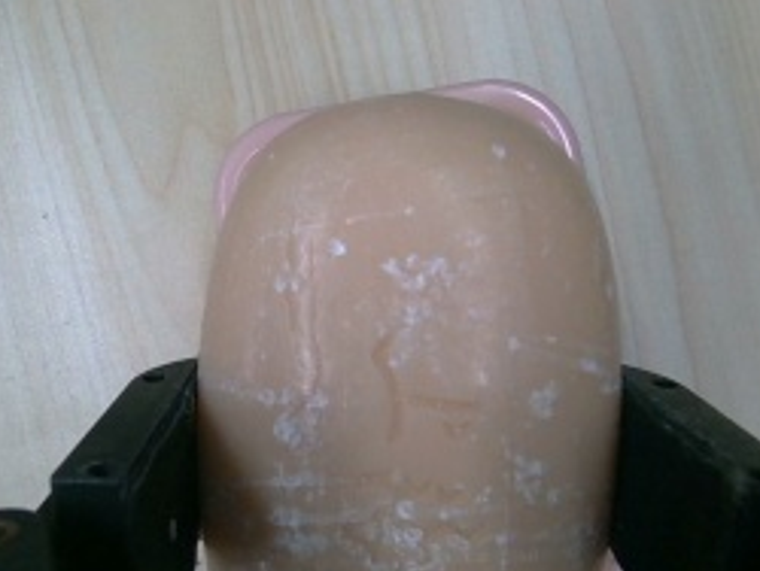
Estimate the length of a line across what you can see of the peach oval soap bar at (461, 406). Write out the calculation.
Actual size ~ 4.9 cm
Edge pixels: (202, 406), (618, 406)
Size in the image = 618 - 202 = 416 px
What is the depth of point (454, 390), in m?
0.069
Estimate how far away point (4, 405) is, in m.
0.184
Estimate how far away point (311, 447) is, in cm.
7.2
